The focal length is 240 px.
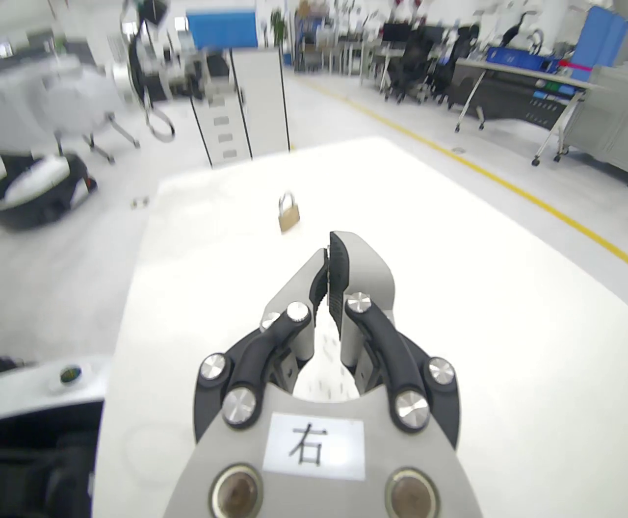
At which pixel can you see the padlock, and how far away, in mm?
(289,213), 385 mm

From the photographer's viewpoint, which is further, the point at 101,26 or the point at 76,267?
the point at 101,26

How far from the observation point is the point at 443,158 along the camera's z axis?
2367 mm

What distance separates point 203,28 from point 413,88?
374.4cm

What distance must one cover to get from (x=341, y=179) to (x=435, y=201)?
0.190 metres

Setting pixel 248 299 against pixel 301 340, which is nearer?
pixel 301 340

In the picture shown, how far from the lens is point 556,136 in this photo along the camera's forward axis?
8.422 ft

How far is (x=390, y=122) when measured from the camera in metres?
3.291

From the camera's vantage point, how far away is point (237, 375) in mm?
66

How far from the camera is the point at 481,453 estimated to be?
0.171m

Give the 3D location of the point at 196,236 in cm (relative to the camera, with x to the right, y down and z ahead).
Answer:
(-19.8, -2.4, 40.0)

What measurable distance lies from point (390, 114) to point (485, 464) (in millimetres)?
4250

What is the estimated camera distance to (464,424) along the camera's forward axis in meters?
0.186

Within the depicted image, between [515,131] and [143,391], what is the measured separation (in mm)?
4082

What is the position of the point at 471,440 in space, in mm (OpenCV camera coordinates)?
(125, 150, 178)

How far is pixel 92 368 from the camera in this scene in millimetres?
567

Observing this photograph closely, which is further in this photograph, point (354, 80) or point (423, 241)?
point (354, 80)

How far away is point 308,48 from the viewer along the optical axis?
511.2 centimetres
